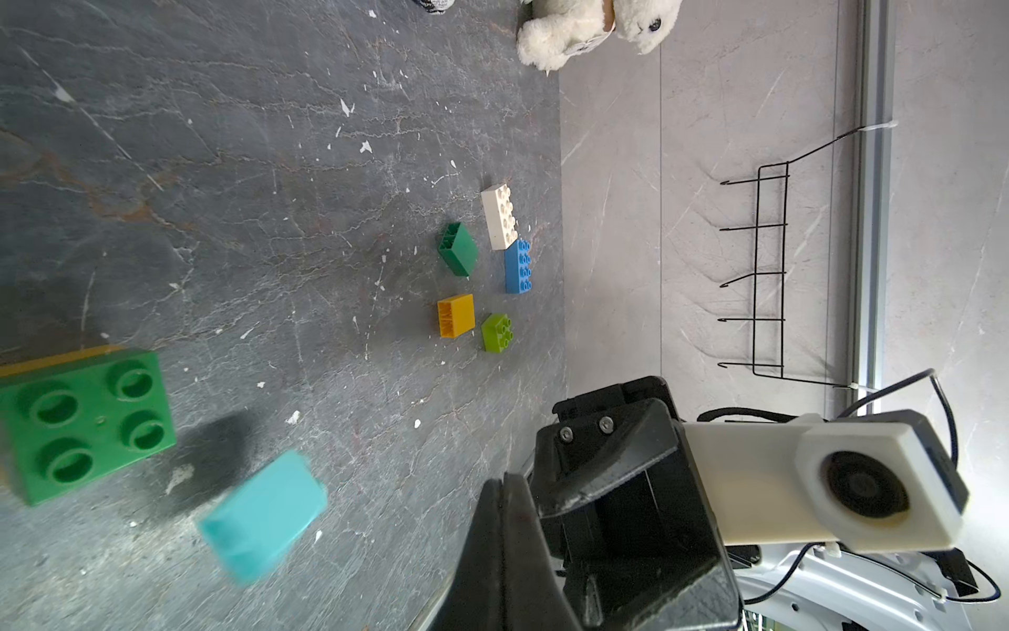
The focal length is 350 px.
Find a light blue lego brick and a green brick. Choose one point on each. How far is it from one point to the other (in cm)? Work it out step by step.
Light blue lego brick: pixel (254, 527), depth ≈ 14.9 cm
Green brick: pixel (457, 248), depth ≈ 32.2 cm
Difference in the image plane ≈ 14.9 cm
Depth difference = 32.2 − 14.9 = 17.3 cm
Straight-line distance = √(difference in the image plane² + depth difference²) = √(14.9² + 17.3²) = 22.8 cm
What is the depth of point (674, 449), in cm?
14.9
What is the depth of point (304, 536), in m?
0.203
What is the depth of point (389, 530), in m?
0.266
